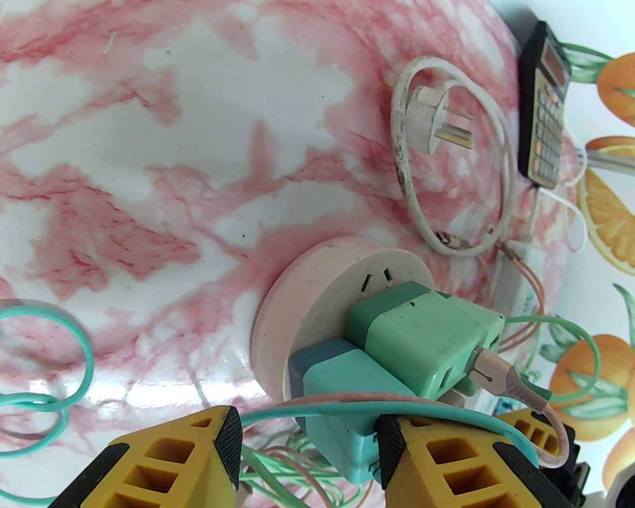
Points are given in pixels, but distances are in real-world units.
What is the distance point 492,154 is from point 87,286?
0.289m

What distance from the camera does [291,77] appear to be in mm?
128

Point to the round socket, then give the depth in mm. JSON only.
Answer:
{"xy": [317, 292], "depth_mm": 126}

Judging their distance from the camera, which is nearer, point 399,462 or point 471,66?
point 399,462

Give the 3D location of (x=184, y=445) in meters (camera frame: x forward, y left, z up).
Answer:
(0.069, 0.031, -0.047)

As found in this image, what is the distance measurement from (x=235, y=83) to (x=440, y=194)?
0.147m

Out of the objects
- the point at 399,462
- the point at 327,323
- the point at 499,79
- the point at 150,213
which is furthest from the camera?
the point at 499,79

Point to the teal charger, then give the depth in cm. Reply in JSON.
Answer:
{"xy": [349, 373], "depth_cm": 11.1}

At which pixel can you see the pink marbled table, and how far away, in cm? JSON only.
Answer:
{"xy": [148, 149], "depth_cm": 10.4}

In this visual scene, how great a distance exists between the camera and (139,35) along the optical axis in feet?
0.290

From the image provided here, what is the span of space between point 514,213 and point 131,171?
0.330 metres

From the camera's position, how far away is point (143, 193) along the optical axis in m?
0.107

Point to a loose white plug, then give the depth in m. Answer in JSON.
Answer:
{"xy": [431, 119], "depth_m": 0.165}

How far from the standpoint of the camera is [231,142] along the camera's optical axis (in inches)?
4.78

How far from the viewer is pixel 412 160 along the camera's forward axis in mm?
181

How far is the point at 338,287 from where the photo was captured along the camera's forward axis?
5.06 inches

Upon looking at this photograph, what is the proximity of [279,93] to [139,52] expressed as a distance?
61 millimetres

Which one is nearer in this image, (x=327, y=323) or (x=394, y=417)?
(x=394, y=417)

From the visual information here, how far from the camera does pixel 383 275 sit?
0.469 ft

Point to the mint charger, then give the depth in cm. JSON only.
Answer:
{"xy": [426, 332], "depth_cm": 11.5}

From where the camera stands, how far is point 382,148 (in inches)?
6.51

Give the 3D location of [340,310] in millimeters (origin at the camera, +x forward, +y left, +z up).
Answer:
(133, -13, -22)
